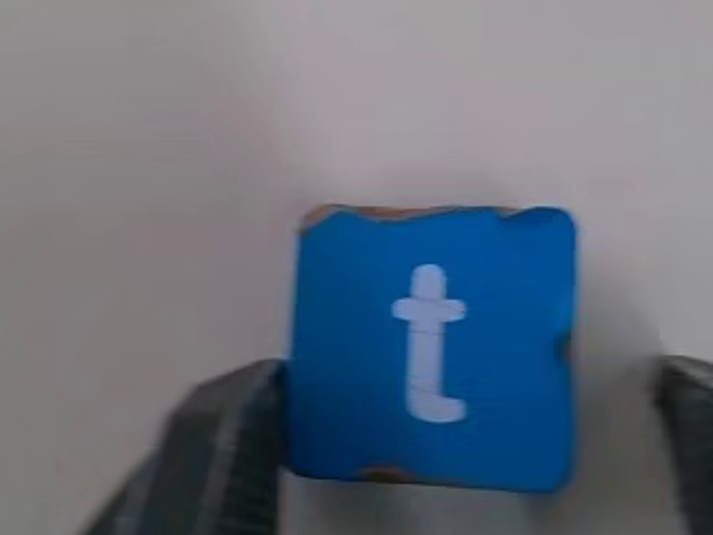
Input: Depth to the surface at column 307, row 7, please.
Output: 11.2 centimetres
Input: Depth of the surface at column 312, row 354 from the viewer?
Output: 9.8 centimetres
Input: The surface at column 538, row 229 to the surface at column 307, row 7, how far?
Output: 4.2 centimetres
